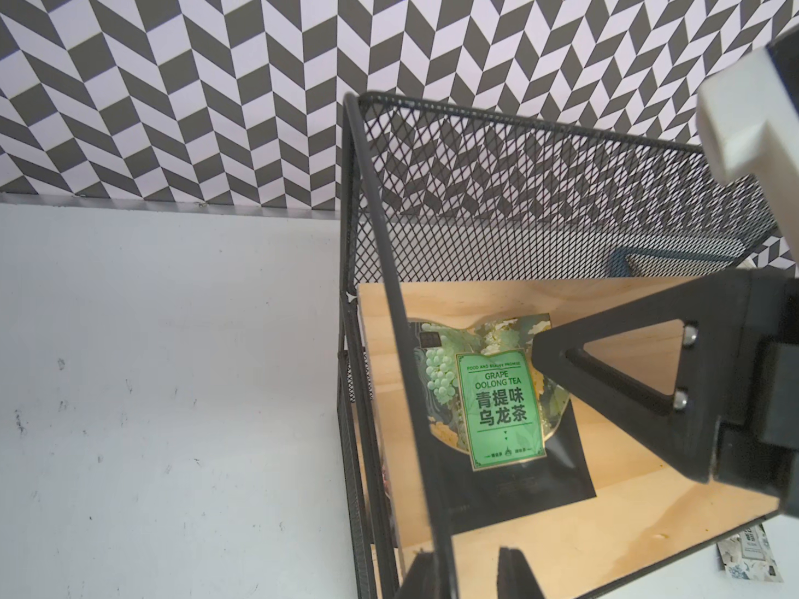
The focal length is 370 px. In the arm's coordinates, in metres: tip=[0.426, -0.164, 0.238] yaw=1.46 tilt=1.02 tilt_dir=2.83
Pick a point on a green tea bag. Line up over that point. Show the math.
Green tea bag: pixel (501, 415)
Spot straight below the gripper: (388, 555)
Error right in the picture ≈ 0.046 m
Error up in the picture ≈ 0.053 m
Picture right, in the arm's axes = (cos(yaw), sin(yaw)) = (cos(1.46), sin(1.46)) = (0.111, 0.994)
Picture up, in the arm's axes = (-sin(yaw), cos(yaw)) = (-0.994, 0.111)
Move = error right × picture right + error up × picture up = 0.046 × (0.111, 0.994) + 0.053 × (-0.994, 0.111) = (-0.048, 0.052) m
Goal = tip + move = (0.426, -0.164) + (-0.048, 0.052) = (0.378, -0.112) m
Length of the move = √((-0.048)² + 0.052²) = 0.071 m
Already lined up (within 0.02 m)? 0.071 ≥ 0.02, so no
